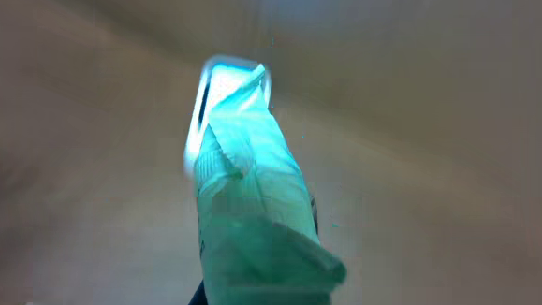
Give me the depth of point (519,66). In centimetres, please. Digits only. 31.3
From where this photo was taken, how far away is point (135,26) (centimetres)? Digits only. 48.3
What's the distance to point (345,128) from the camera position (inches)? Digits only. 18.3
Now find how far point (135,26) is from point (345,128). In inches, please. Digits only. 14.6
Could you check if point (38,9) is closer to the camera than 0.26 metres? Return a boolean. False
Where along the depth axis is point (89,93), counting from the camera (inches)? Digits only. 17.0
